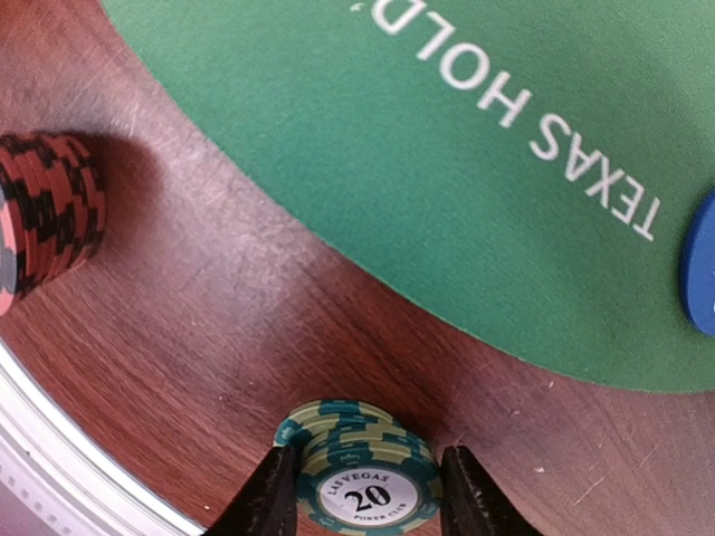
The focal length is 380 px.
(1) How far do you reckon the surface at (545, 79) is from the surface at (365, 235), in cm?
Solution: Approximately 5.3 cm.
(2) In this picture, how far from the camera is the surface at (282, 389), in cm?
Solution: The depth is 9.6 cm.
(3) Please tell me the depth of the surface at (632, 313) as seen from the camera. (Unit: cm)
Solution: It's about 8.4 cm away.
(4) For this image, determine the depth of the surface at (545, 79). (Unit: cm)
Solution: About 6.9 cm from the camera.
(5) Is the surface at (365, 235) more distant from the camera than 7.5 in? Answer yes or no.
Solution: no
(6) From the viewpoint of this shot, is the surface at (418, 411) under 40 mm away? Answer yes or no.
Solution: no
